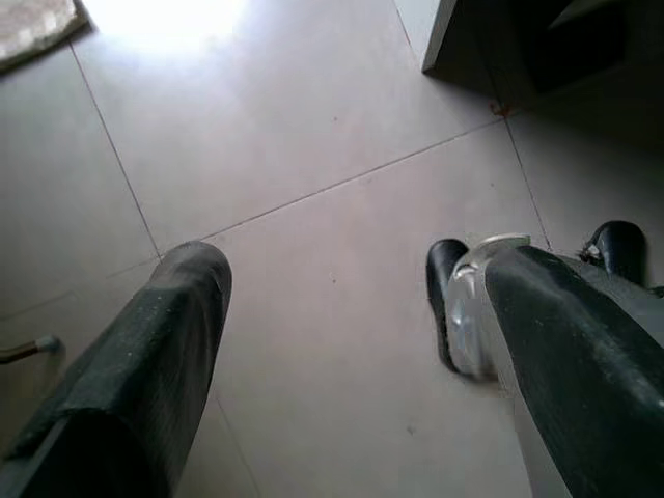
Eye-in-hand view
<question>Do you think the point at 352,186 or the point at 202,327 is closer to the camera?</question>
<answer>point at 202,327</answer>
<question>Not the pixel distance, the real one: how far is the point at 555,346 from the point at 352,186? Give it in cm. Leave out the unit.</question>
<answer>57.8</answer>
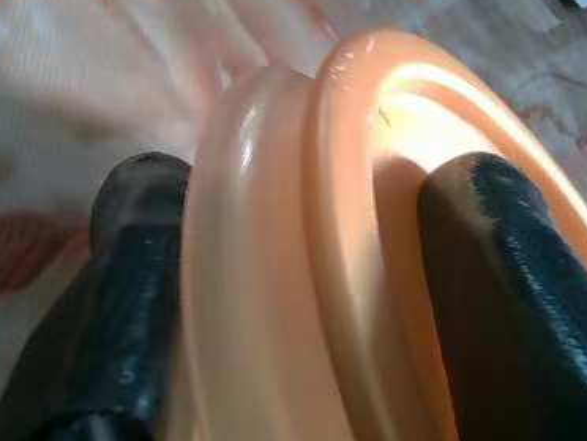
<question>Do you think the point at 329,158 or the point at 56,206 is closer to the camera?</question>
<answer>point at 329,158</answer>
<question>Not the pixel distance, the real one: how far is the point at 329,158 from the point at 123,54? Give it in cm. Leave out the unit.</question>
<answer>9.2</answer>
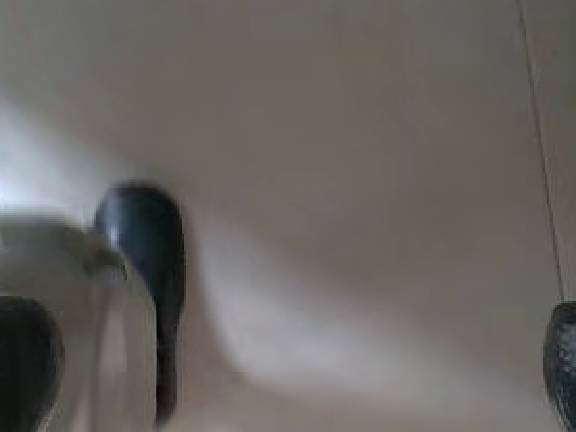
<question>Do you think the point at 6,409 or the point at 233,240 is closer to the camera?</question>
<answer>point at 6,409</answer>
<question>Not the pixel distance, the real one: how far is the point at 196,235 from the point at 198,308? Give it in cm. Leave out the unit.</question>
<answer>5.8</answer>
